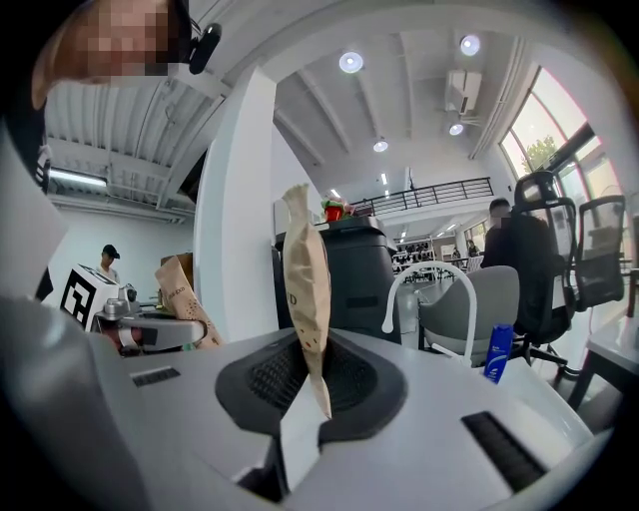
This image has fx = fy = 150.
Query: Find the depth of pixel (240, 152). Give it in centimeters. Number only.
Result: 54
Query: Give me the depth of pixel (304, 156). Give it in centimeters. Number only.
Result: 549
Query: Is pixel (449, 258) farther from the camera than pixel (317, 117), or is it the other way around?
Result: pixel (449, 258)
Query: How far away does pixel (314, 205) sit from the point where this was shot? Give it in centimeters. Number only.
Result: 290
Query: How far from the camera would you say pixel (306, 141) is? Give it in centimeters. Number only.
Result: 486
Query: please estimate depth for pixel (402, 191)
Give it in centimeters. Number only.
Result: 559
